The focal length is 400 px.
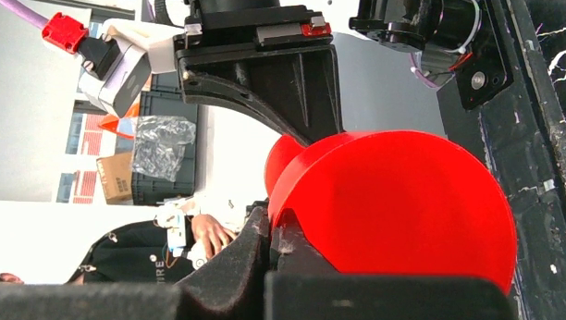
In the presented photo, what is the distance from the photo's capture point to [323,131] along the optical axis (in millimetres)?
267

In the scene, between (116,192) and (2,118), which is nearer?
(116,192)

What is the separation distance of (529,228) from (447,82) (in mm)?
216

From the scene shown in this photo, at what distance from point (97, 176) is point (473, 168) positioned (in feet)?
8.526

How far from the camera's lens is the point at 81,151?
8.257 feet

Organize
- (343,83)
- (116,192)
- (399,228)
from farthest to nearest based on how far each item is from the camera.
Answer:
(116,192) > (343,83) > (399,228)

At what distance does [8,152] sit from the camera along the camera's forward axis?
239.6 centimetres

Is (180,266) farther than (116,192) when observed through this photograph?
No

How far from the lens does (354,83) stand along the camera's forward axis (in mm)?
788

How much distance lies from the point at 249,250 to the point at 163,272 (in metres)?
1.098

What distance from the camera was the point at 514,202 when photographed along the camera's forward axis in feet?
1.306

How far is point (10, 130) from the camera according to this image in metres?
2.447

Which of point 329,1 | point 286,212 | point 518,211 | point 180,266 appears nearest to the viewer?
point 286,212

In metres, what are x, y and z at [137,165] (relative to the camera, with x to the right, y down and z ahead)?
(-0.785, 0.028, 2.190)

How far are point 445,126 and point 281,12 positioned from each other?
1.095 ft

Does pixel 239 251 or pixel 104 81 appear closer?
pixel 239 251

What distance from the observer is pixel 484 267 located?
0.152 m

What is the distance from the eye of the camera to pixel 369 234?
0.169 meters

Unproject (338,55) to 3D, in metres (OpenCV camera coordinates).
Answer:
(0.123, -0.227, 0.874)

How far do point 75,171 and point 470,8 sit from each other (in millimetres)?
2504

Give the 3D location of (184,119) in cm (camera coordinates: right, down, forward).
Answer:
(-55.5, -22.7, 229.3)

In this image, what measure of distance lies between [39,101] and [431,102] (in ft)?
8.804

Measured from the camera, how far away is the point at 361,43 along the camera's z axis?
0.770m
